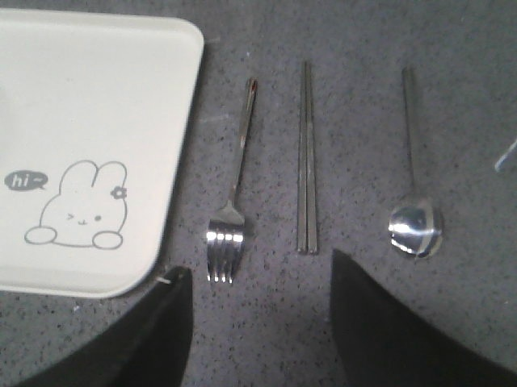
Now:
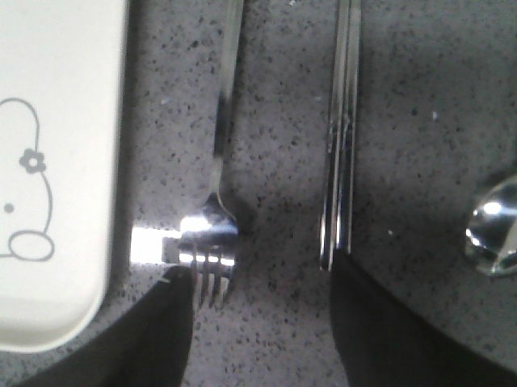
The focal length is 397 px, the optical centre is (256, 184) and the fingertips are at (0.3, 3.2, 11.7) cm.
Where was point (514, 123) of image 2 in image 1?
[408, 175]
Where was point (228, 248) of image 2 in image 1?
[238, 230]
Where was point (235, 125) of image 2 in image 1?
[243, 176]
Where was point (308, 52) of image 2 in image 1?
[285, 143]
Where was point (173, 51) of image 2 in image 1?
[209, 141]
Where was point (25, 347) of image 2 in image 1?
[86, 294]
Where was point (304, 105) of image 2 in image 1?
[284, 166]
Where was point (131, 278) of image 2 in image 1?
[170, 262]
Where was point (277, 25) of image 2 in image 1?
[267, 131]
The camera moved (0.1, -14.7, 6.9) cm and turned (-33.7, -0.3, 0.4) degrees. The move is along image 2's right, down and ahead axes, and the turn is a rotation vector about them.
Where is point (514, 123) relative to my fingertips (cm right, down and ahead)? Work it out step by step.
Same point in image 1: (408, 175)
Lens distortion: small
Corrected for the turn = (408, 175) rotated by (33.7, 0.3, -0.4) degrees = (443, -96)
Shift in y = -96 - 123 = -219 px
Pixels from centre = -96 - 184 = -280 px
Depth = (focal length * move down - pixels from centre * move ahead) / shift = (397 * (-14.7) - (-280) * 6.9) / (-219) = (-5835.9 - (-1932)) / (-219) = -3903.9 / (-219) = 17.8 cm
Right of the camera = (x - centre x) * depth / focal length = (514 - 256) * 17.8 / 397 = 11.6 cm
Down from the camera = (y - centre y) * depth / focal length = (123 - 184) * 17.8 / 397 = -2.7 cm
From the fingertips = (right, down, depth) - fingertips = (11.6, -2.7, 17.8) - (0.3, 3.2, 11.7) = (11.3, -5.9, 6.1) cm
Between the fingers? no
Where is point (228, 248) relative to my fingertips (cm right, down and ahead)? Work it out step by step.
Same point in image 1: (238, 230)
Lens distortion: small
Corrected for the turn = (238, 230) rotated by (33.7, 0.3, -0.4) degrees = (238, -19)
Shift in y = -19 - 248 = -267 px
Pixels from centre = -19 - 184 = -203 px
Depth = (focal length * move down - pixels from centre * move ahead) / shift = (397 * (-14.7) - (-203) * 6.9) / (-267) = (-5835.9 - (-1400.7)) / (-267) = -4435.2 / (-267) = 16.6 cm
Right of the camera = (x - centre x) * depth / focal length = (228 - 256) * 16.6 / 397 = -1.2 cm
Down from the camera = (y - centre y) * depth / focal length = (248 - 184) * 16.6 / 397 = 2.7 cm
From the fingertips = (right, down, depth) - fingertips = (-1.2, 2.7, 16.6) - (0.3, 3.2, 11.7) = (-1.5, -0.5, 4.9) cm
Between the fingers? no
